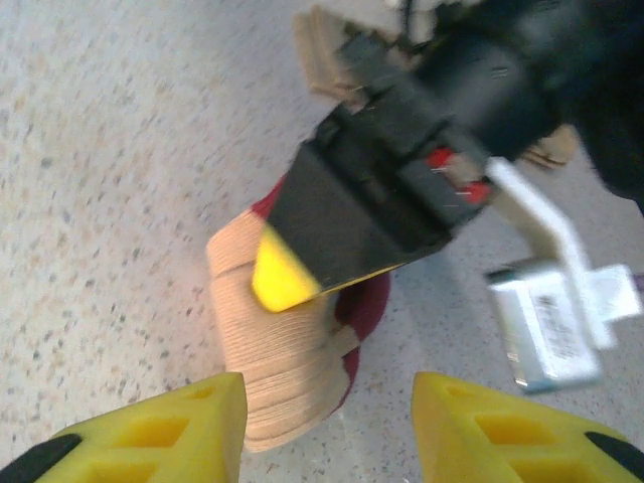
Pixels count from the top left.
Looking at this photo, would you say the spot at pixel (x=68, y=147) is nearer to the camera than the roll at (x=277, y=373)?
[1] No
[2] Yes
1
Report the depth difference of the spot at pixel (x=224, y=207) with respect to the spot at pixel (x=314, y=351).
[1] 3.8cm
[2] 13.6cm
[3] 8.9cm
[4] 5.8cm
4
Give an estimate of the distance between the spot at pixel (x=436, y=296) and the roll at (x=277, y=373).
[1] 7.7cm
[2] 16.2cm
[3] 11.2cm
2
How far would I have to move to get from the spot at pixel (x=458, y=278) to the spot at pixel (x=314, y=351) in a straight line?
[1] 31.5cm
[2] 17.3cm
2
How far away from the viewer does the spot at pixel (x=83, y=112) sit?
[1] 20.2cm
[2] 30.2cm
1
